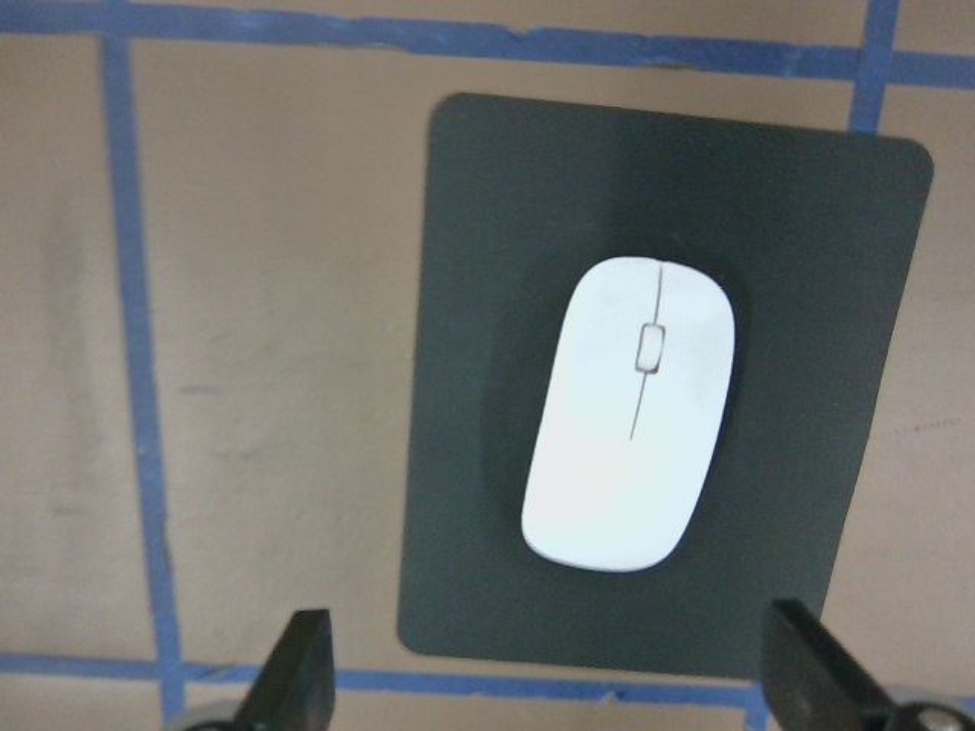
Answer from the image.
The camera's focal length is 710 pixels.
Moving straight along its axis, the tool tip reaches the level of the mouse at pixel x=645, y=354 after 0.085 m.
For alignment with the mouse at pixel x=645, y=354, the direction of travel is right.
